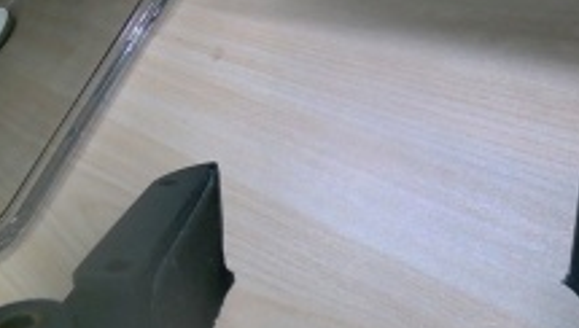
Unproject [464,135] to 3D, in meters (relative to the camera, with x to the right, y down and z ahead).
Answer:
(0.049, -0.008, 0.159)

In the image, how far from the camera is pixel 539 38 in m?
0.158

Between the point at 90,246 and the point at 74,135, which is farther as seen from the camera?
the point at 74,135

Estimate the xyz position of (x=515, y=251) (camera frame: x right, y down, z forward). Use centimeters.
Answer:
(5.5, 2.1, 13.8)

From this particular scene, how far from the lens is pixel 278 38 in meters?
0.223

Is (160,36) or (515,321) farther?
(160,36)

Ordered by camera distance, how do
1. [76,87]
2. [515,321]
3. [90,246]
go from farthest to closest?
[76,87]
[90,246]
[515,321]

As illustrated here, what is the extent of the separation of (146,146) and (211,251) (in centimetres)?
15.1

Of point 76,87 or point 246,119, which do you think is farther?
point 76,87

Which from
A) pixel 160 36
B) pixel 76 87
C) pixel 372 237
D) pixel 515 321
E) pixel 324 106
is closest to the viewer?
pixel 515 321

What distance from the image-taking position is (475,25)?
0.568 ft

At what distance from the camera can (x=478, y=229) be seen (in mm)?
146

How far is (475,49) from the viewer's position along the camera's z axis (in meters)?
0.169

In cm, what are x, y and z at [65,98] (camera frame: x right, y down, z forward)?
(-10.6, -3.2, 29.1)

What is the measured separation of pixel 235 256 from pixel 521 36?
110 millimetres

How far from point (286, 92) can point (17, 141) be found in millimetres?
160

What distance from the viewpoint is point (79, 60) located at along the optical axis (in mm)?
299

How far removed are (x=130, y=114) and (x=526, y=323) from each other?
0.184 meters

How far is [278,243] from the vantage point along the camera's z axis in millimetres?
181

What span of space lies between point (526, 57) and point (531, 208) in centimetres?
4.5

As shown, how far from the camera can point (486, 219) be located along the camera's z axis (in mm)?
146

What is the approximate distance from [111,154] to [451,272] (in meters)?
0.158

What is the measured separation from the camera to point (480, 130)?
157mm
